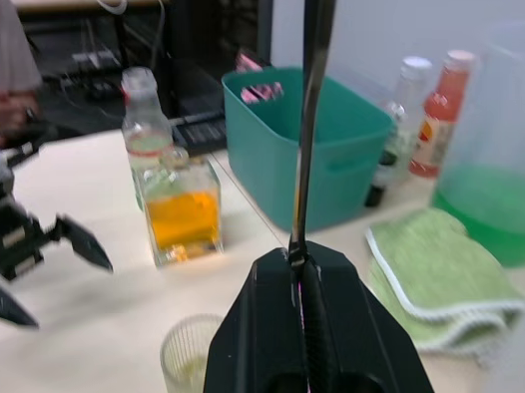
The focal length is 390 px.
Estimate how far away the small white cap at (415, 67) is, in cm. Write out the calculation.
Actual size ≈ 3.9 cm
Endpoints: (401, 67), (430, 67)
Apparent size = 430 - 401 = 29 px
Distance from the camera = focal length · actual size / apparent size = 390 · 3.9 / 29 = 52.4 cm
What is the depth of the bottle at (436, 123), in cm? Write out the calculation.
Actual size ≈ 19.9 cm
Endpoints: (419, 176), (461, 51)
Apparent size = √((461 - 419)² + (176 - 51)²) = 132 px
Distance from the camera = focal length · actual size / apparent size = 390 · 19.9 / 132 = 58.8 cm
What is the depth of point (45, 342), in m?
0.407
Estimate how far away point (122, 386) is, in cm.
37.8
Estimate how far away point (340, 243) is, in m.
0.551
